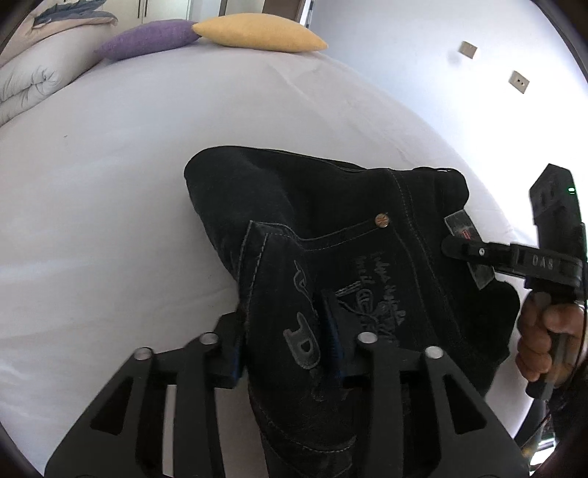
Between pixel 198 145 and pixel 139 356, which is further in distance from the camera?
pixel 198 145

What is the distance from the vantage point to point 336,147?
33.6cm

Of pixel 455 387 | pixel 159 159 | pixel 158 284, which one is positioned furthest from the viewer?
pixel 159 159

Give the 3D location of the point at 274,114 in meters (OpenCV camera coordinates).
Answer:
(-0.025, -0.224, 0.363)

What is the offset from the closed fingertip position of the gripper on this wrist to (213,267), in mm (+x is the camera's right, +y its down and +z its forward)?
(-67, -10, 67)

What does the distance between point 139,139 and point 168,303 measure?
264mm

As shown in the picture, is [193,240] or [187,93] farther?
[187,93]

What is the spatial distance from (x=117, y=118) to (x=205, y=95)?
0.625 feet

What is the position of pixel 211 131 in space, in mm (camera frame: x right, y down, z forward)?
(-116, -165, 303)

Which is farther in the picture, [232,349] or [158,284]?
[158,284]

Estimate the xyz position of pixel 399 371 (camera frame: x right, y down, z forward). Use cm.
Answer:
(3.8, 4.5, 6.2)

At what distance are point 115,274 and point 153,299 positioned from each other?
0.049m

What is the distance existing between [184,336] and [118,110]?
0.476 meters

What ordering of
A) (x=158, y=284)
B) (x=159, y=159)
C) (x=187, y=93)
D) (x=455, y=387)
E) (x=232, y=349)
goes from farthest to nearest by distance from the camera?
(x=187, y=93), (x=159, y=159), (x=158, y=284), (x=232, y=349), (x=455, y=387)

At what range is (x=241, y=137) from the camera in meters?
0.304

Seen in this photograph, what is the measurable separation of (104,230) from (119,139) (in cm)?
18.8

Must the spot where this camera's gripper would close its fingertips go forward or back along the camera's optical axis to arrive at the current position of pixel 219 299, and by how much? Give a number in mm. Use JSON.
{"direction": "forward", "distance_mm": 55}

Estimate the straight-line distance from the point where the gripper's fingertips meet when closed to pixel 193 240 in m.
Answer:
0.122

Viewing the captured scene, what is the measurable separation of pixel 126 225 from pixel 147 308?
0.091 meters

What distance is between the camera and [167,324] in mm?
164

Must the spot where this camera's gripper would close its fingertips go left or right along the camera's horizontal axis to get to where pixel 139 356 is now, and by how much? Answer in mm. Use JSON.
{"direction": "left", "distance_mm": 57}

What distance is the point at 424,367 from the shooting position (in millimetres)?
61

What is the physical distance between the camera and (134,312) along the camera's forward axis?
161 millimetres

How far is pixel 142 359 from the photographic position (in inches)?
2.52

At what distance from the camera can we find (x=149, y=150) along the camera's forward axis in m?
0.259

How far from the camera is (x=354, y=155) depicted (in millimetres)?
335

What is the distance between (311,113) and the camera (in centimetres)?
39.6
